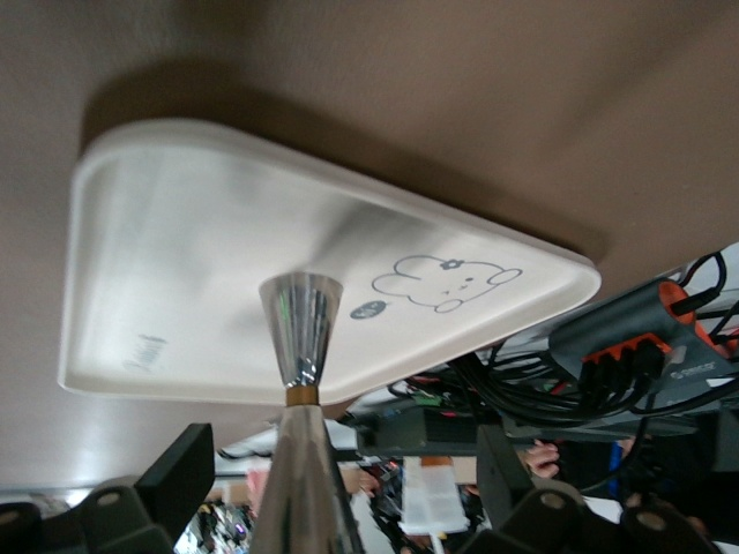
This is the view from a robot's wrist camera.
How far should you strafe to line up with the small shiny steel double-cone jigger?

left: 0.01 m

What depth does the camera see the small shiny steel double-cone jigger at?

0.15 m

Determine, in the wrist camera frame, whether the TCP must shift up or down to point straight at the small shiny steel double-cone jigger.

down

